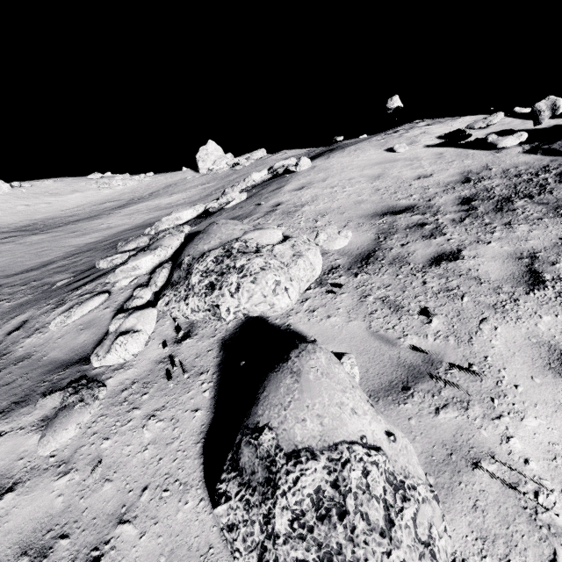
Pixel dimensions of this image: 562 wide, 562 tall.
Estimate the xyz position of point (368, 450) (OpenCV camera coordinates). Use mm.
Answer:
(595, 1150, 1912)

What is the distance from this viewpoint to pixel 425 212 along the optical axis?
223 inches

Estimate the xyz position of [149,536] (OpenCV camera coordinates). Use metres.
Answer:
(-0.93, 1.81, 1.99)

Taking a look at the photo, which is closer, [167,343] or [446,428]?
[446,428]

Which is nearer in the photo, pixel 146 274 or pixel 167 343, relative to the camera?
pixel 167 343

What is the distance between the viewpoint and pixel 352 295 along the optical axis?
155 inches

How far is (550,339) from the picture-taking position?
2.70 meters

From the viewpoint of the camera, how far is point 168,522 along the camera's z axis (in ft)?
6.70

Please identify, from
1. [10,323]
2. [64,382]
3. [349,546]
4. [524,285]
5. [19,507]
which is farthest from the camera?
[10,323]

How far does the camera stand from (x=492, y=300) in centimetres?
328

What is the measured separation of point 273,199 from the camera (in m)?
7.59

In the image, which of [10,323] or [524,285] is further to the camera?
[10,323]

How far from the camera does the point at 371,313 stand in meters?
3.54

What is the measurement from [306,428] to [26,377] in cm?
432

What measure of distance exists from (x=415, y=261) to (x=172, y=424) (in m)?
3.90

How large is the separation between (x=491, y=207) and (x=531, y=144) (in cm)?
421

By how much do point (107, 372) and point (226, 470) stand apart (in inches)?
97.3

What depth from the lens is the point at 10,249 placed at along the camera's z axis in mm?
14227

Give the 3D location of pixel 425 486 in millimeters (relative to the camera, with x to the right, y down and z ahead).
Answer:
(917, 1301, 1783)

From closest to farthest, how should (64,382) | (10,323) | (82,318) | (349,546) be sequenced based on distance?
(349,546) < (64,382) < (82,318) < (10,323)

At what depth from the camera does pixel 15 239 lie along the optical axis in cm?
1700

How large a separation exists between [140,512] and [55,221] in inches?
1025

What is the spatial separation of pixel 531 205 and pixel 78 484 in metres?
7.53
